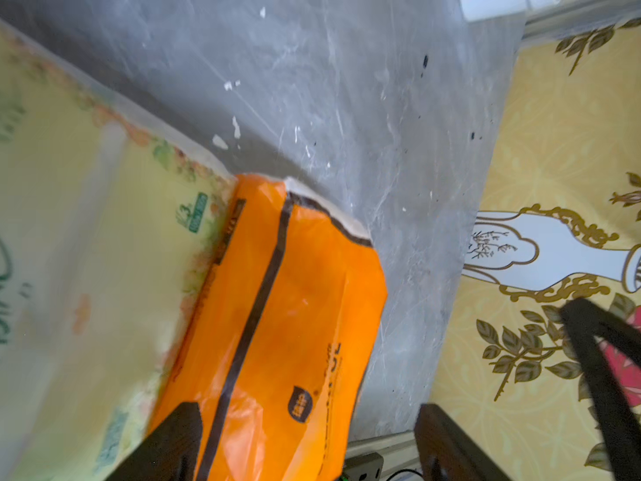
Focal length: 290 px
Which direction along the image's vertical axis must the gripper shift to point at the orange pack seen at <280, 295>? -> Up
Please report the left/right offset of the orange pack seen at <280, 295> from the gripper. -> Left 0.9cm
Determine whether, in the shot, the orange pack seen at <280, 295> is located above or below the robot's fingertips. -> Above
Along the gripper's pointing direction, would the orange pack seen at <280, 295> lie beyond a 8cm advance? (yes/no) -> No
